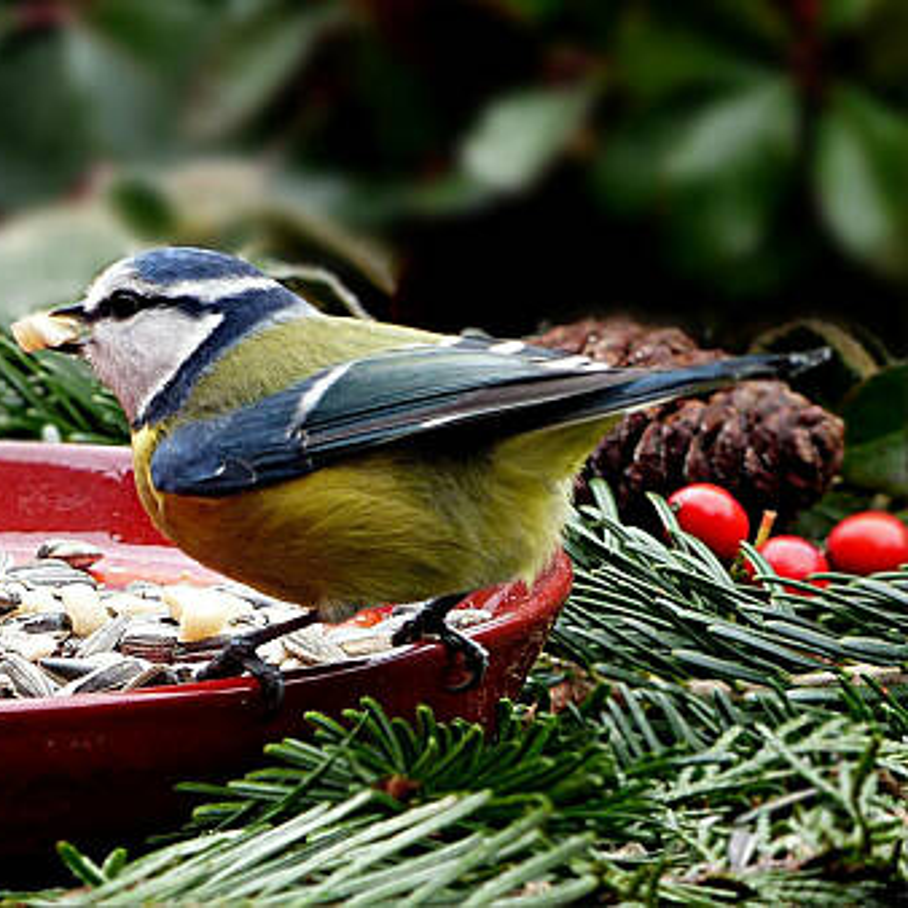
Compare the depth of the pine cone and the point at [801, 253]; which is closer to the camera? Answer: pine cone
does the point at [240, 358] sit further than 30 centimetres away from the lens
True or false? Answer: true
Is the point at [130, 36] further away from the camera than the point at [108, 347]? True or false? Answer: true
